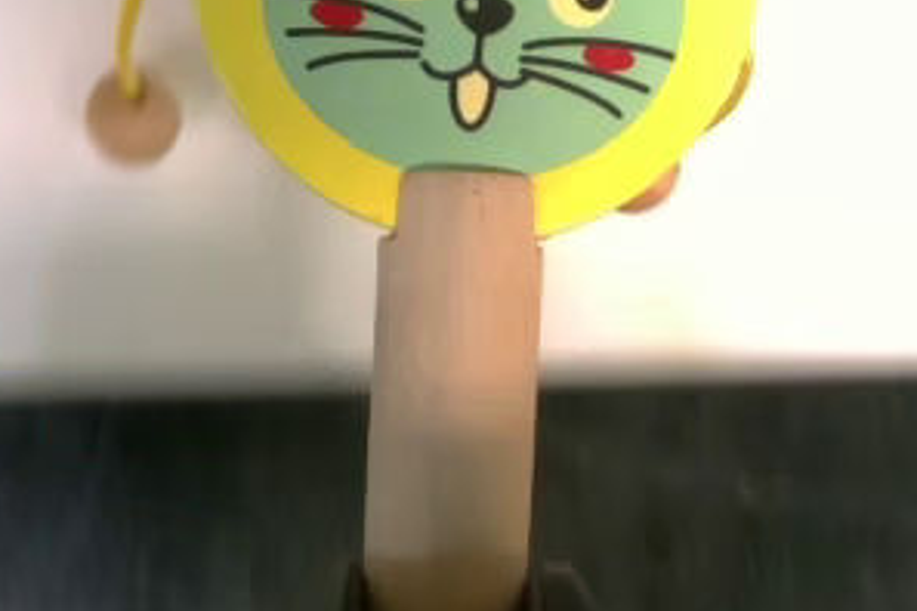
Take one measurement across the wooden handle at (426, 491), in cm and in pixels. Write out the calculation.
True size ≈ 1.4 cm
Opposite edges: (369, 489), (529, 497)
Size in pixels = √((529 - 369)² + (497 - 489)²) = 160 px
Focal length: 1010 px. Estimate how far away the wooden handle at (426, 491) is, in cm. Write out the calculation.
Depth = focal length × true size / size in pixels = 1010 × 1.4 / 160 = 8.8 cm
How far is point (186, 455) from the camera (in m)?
0.220
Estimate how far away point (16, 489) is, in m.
0.210
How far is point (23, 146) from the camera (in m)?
0.131
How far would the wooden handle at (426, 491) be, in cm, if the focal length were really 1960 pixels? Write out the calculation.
Depth = focal length × true size / size in pixels = 1960 × 1.4 / 160 = 17.1 cm
